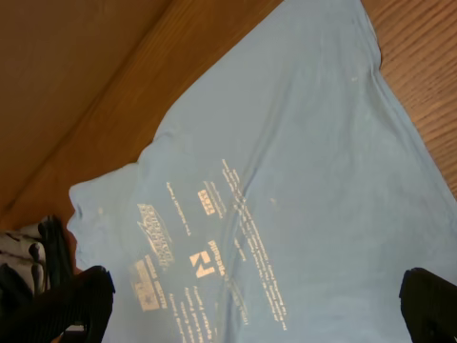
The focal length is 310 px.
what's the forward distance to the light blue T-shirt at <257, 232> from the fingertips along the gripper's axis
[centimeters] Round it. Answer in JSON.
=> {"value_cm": 30}
